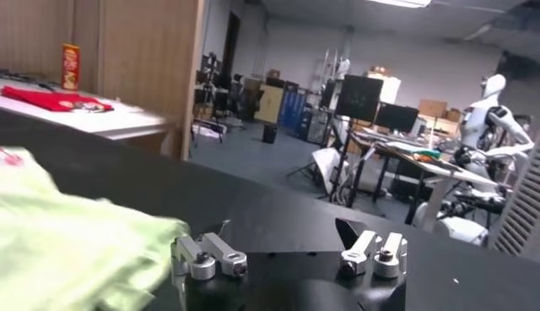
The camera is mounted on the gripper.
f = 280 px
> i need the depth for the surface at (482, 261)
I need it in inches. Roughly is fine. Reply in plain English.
It's about 19in away.
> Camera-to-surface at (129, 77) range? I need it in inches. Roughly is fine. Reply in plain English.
That's 58in.
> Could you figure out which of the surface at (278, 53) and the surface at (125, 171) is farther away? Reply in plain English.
It would be the surface at (278, 53).
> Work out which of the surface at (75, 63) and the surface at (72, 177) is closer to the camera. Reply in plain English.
The nearer one is the surface at (72, 177).
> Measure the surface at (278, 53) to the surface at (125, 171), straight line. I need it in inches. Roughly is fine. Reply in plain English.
Approximately 273in.
